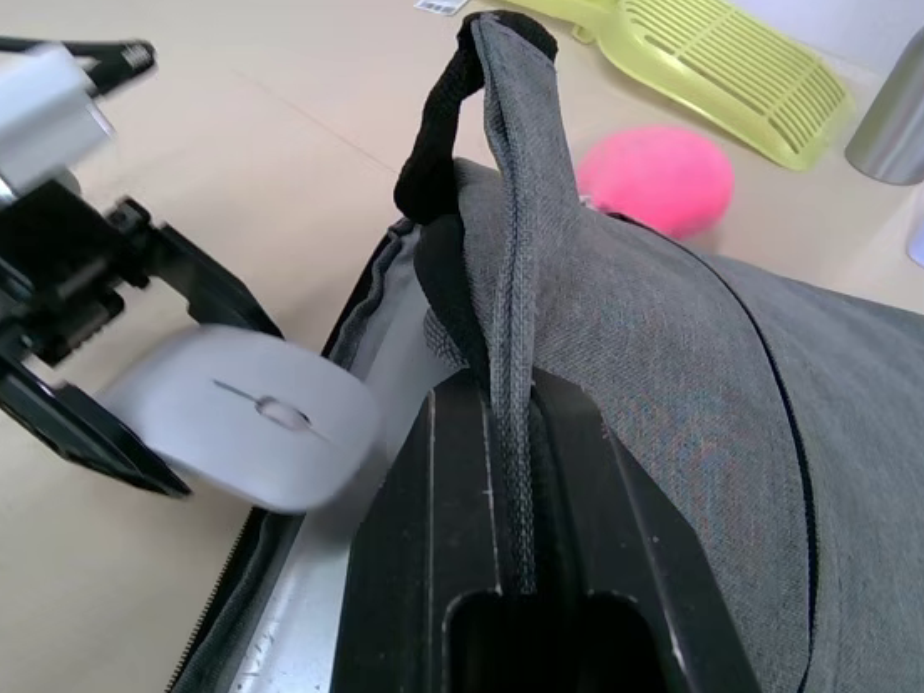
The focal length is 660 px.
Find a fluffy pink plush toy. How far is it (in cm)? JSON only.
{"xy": [665, 176], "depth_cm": 36.8}
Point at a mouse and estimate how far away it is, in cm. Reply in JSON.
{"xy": [248, 414], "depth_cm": 20.2}
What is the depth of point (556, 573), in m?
0.062
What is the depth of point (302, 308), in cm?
32.3
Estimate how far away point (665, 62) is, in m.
0.488
